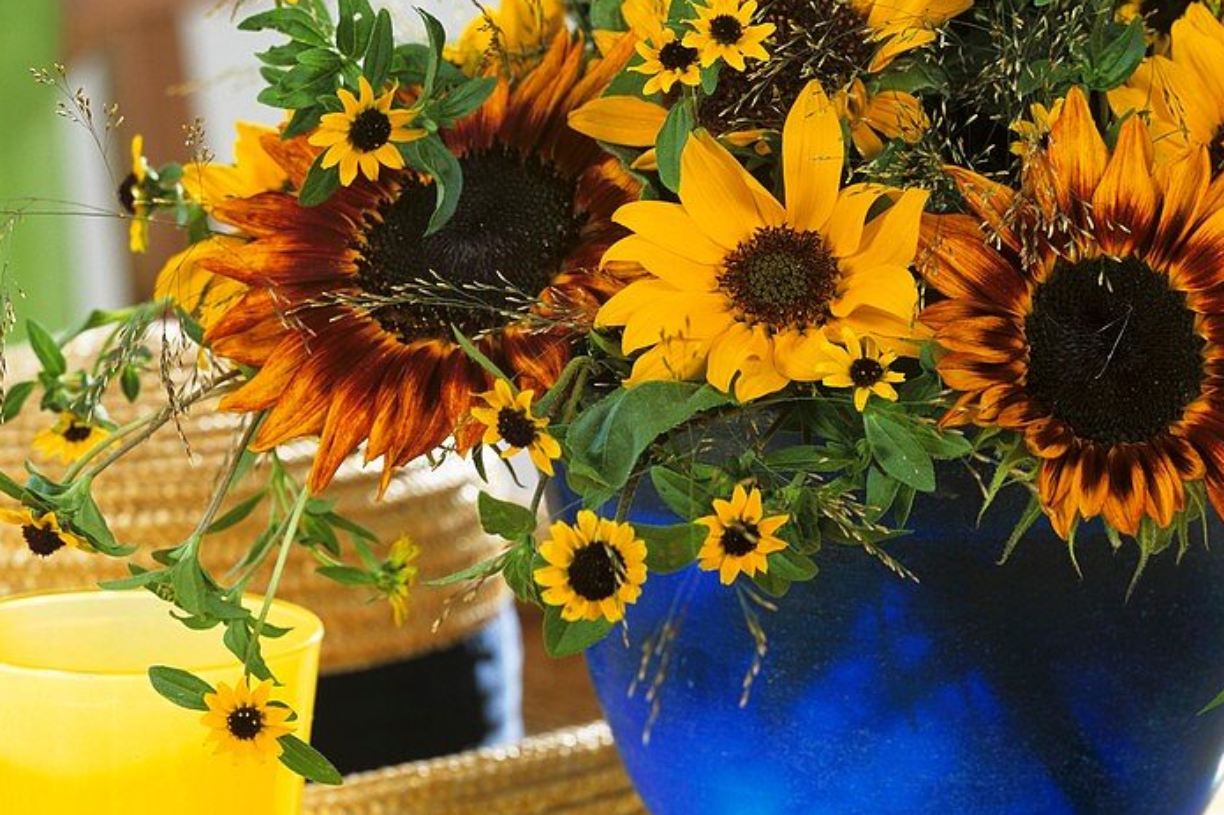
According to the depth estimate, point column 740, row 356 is 71.9 cm from the camera.
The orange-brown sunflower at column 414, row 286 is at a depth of 74.2 cm.
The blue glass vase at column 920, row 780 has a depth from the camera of 80.6 cm.
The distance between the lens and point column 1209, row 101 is 75.1 cm.
